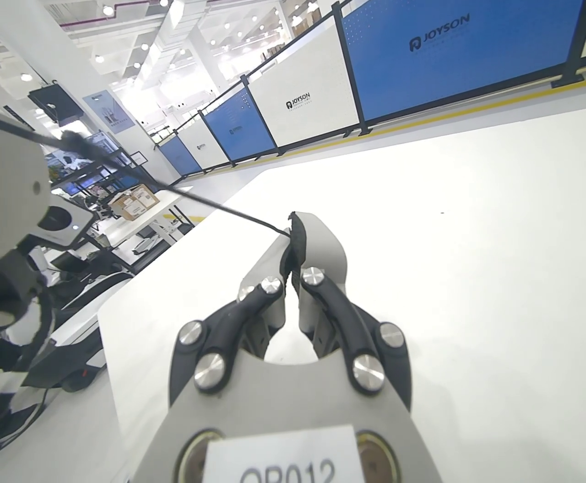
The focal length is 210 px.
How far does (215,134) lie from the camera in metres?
2.75

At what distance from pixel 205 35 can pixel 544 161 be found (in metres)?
5.49

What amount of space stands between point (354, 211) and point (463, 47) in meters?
1.49

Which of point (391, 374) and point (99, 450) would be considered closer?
point (391, 374)

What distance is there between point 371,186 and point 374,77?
1.55 meters

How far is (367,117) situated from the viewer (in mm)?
1674

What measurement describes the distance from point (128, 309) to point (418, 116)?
76.21 inches

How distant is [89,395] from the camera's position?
3.414 feet

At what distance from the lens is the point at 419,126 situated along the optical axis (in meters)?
1.44

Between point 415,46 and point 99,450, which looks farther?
point 415,46

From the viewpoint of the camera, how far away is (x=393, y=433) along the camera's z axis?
4.8 cm

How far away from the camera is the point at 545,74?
102.9 cm

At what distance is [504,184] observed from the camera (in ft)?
0.79

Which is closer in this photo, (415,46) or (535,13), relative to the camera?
(535,13)

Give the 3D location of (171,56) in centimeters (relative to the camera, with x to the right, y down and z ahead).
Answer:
(-255.5, -320.4, 383.5)

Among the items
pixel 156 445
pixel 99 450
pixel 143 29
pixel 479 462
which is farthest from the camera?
pixel 143 29

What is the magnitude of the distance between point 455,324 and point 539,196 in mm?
171

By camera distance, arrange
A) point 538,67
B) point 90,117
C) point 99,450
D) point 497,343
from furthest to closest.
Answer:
point 90,117, point 538,67, point 99,450, point 497,343

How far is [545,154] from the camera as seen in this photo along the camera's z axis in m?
0.24

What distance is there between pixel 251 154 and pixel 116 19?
2986 mm

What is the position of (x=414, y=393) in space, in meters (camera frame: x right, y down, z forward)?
(0.074, 0.116, 0.142)

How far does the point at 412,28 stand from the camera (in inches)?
46.90

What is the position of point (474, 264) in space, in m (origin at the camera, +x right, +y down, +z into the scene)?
(0.154, 0.035, 0.188)
